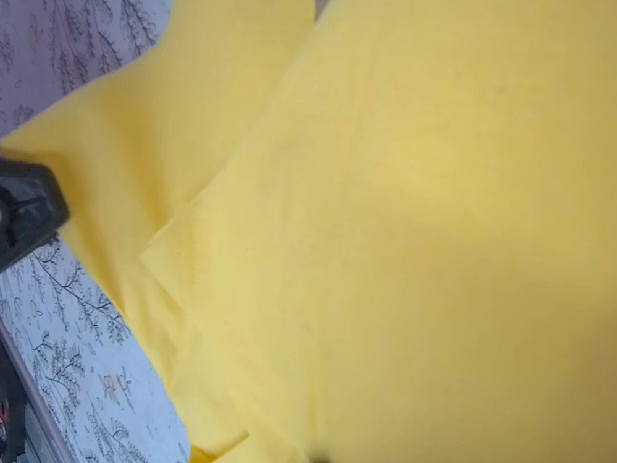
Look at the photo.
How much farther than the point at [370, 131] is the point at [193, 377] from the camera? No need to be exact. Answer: ~2 inches
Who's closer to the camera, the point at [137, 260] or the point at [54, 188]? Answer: The point at [54, 188]
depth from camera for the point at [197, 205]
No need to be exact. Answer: ~4 inches
